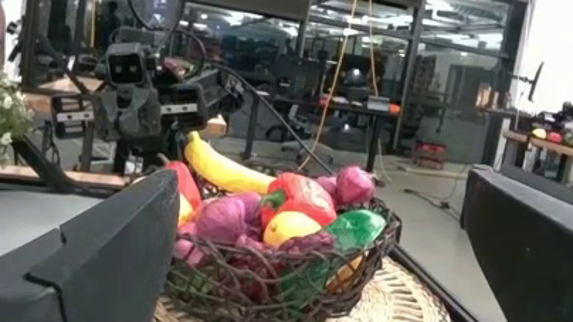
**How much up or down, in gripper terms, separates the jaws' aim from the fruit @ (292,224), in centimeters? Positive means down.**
+21

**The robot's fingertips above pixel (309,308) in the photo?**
yes

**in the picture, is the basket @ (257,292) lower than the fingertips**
yes

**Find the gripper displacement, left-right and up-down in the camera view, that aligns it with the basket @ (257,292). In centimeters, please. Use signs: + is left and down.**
(+4, +23)

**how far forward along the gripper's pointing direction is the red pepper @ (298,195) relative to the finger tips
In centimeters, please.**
35

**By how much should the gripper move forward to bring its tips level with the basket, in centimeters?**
22

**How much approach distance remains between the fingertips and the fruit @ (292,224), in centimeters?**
29

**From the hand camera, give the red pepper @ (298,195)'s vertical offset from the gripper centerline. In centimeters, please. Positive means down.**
+20

